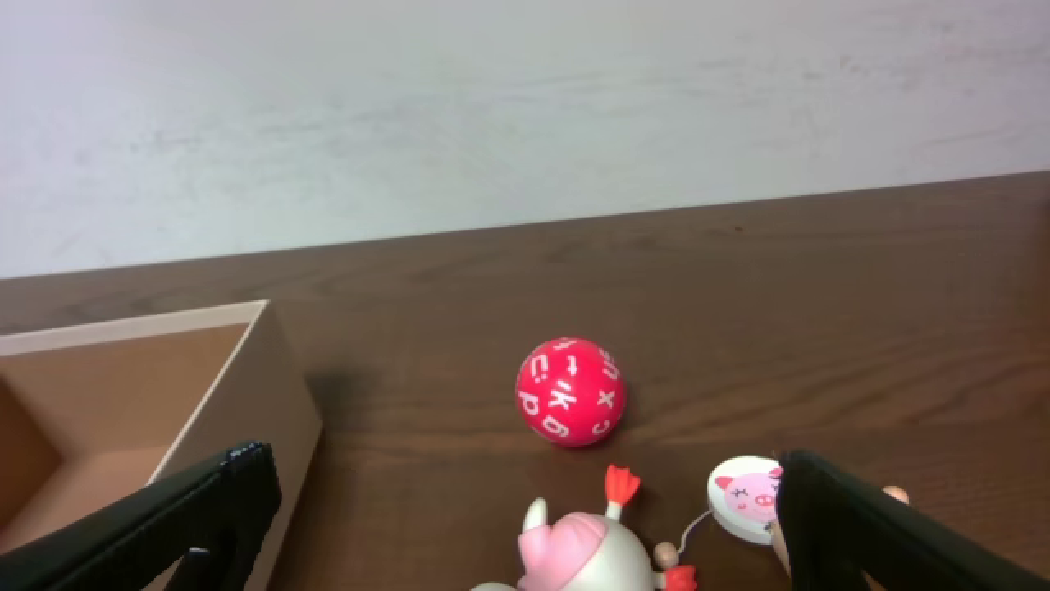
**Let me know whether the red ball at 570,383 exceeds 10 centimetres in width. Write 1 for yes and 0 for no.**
0

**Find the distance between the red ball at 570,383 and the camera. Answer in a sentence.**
The red ball at 570,383 is at a depth of 28.4 centimetres.

